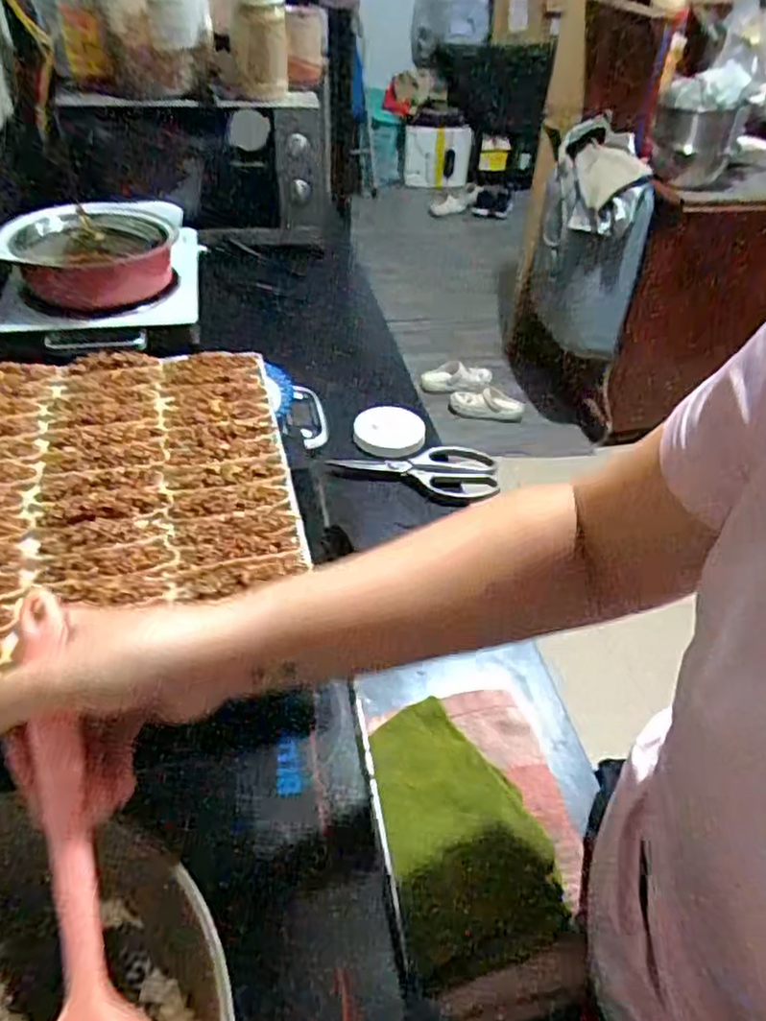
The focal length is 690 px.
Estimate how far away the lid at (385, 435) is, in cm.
86.1
